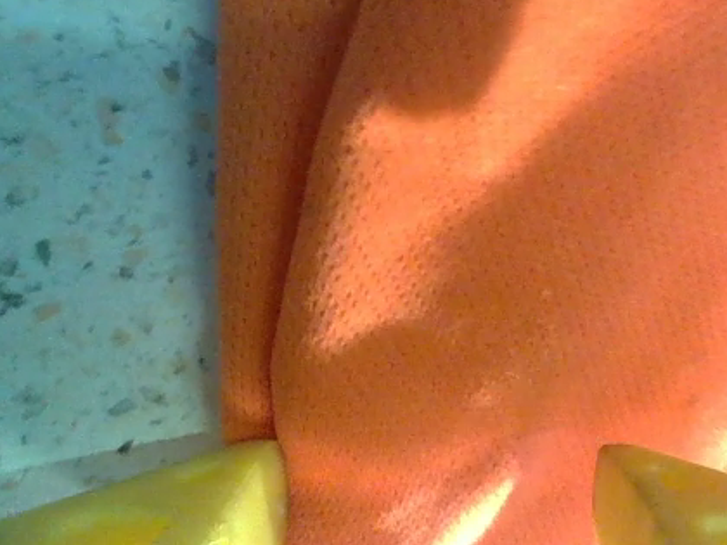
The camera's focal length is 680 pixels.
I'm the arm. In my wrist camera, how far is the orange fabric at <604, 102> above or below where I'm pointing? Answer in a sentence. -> In end-effector coordinates, the vertical delta from the gripper's pointing axis to the orange fabric at <604, 102> is 2.0 in up.
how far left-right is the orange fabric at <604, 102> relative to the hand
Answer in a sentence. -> Measured sideways from the fingers, the position of the orange fabric at <604, 102> is 0.7 in to the right.
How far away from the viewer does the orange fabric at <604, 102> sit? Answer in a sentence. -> Seen from the camera, the orange fabric at <604, 102> lies at a depth of 3.0 in.
